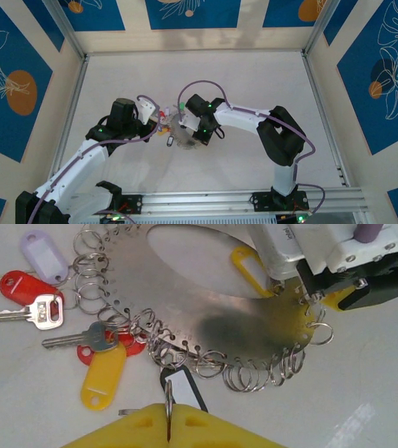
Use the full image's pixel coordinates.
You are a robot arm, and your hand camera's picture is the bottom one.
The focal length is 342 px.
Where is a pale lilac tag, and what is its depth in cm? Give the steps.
Position in the image: (42, 254)
Endpoints: (31, 266), (57, 248)
Span in pixels = √((57 − 31)² + (266 − 248)²) = 32 px
Physical span ≈ 2.3 cm
Distance = focal length × physical span / span in pixels = 342 × 2.3 / 32 = 24.6 cm
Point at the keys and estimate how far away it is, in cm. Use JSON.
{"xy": [31, 315], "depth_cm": 24.1}
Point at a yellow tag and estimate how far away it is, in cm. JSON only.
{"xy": [104, 375], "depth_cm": 22.8}
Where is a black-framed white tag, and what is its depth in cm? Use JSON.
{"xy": [185, 390], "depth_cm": 23.7}
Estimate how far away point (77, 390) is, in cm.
22.9
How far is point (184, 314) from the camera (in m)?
0.252
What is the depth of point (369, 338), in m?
0.268
